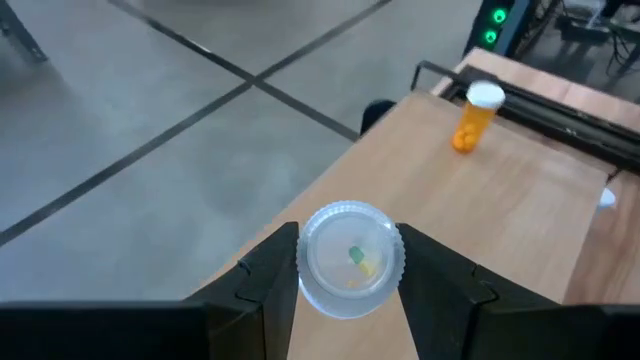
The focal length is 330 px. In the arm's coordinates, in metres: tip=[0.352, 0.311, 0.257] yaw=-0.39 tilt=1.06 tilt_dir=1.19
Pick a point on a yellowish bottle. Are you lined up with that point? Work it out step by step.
Yellowish bottle: at (485, 94)
Going straight down, the gripper lands at: (352, 239)
Offset right in the image ~ 0.118 m
Offset up in the image ~ 0.162 m
Image right, in the arm's axes = (cos(yaw), sin(yaw)) = (cos(-0.39), sin(-0.39)) = (0.925, -0.380)
Image up, in the arm's axes = (-sin(yaw), cos(yaw)) = (0.380, 0.925)
Move = offset right * image right + offset up * image up = 0.118 * (0.925, -0.380) + 0.162 * (0.380, 0.925) = (0.171, 0.105) m
Target = tip + move = (0.352, 0.311) + (0.171, 0.105) = (0.523, 0.416) m
Distance to move = sqrt(0.171**2 + 0.105**2) = 0.201 m
Lined up (within 0.02 m)? 0.201 >= 0.02, so no
